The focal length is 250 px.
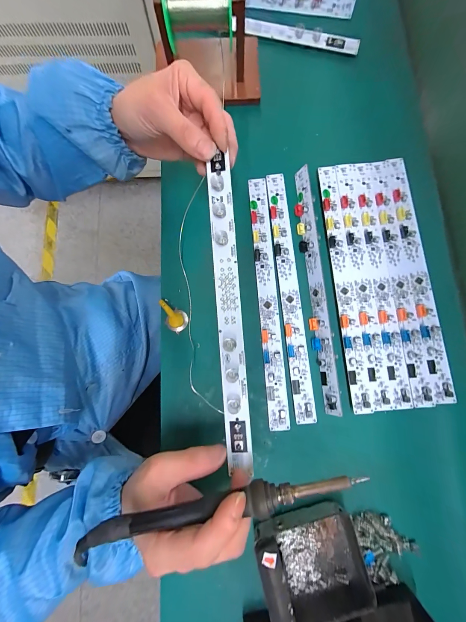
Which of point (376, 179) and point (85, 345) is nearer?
point (376, 179)

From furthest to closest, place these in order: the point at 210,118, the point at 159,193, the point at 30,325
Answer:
the point at 159,193, the point at 30,325, the point at 210,118

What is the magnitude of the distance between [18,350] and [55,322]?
65 mm

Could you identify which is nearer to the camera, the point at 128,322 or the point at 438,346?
the point at 438,346

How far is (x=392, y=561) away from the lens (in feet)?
0.799

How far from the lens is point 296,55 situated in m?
0.368

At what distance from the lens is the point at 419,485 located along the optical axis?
26.9cm

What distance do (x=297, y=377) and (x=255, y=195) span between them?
22.1 centimetres

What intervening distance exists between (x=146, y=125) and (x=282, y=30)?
0.310 meters

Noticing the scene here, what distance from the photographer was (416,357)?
268 millimetres

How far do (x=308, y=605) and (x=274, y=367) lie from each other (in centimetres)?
21.6

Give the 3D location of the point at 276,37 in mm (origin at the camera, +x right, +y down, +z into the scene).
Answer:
(63, -389, 357)

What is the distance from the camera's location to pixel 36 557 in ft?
0.744

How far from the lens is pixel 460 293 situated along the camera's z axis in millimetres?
288

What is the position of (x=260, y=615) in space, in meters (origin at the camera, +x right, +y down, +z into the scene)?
(0.026, 0.286, 0.235)

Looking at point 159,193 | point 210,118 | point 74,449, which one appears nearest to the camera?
point 210,118

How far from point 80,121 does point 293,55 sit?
337mm

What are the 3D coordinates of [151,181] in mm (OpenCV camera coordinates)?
(-360, -572, 1116)

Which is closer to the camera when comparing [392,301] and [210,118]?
[210,118]

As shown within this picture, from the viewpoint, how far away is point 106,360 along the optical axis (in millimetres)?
403

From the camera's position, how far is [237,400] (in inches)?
8.43

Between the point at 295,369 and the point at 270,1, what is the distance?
20.51 inches

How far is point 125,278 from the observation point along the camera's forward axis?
1.745 ft
